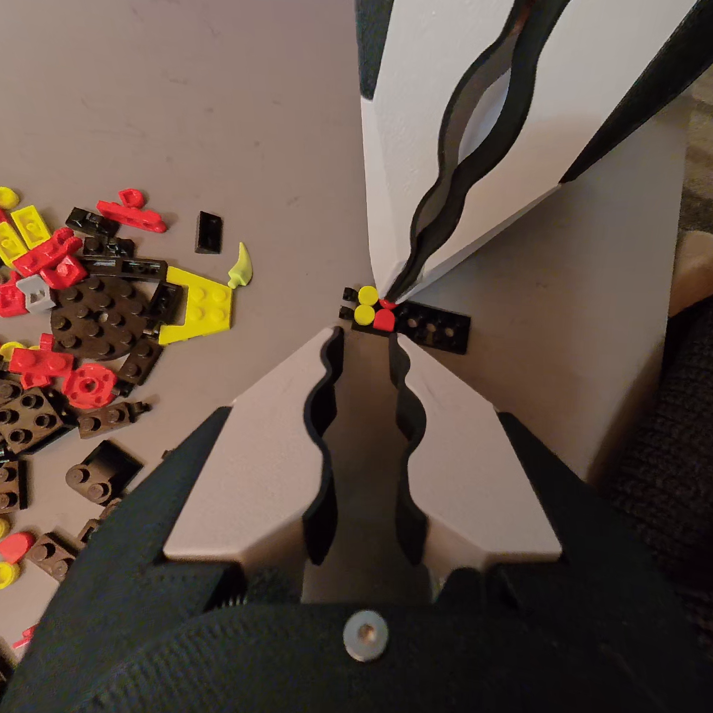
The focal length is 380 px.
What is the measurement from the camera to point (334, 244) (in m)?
0.17

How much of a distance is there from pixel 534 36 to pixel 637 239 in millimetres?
134

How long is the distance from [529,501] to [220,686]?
5.7 centimetres

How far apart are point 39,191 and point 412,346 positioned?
0.16 metres

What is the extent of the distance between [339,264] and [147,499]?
116 mm

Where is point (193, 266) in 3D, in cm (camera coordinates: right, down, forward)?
(-6.3, -3.5, 15.7)

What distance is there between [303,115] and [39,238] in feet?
0.39

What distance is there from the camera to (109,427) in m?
0.14

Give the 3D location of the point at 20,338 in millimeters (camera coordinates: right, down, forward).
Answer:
(-119, -6, 143)

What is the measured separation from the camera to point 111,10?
18.5cm

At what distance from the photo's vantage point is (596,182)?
18.9 cm

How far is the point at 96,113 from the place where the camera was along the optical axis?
0.558ft

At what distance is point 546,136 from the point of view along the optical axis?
0.10 meters

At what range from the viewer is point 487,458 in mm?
80

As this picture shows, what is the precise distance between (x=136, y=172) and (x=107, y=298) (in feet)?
0.19

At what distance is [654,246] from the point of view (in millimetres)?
182

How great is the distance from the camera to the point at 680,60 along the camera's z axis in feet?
0.29

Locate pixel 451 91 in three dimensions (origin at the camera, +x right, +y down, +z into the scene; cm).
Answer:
(2.3, -6.3, 9.4)
